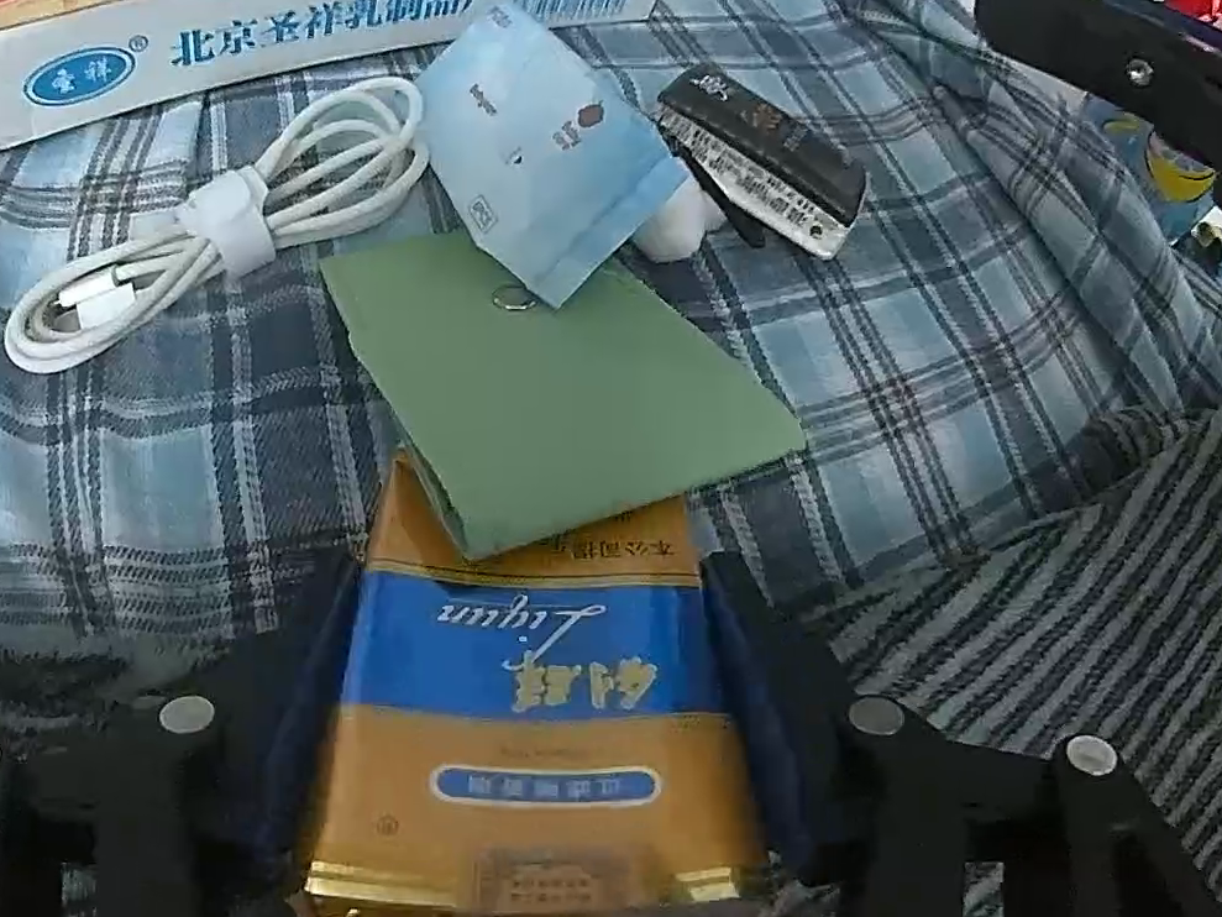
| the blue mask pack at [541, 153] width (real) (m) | 0.043 |
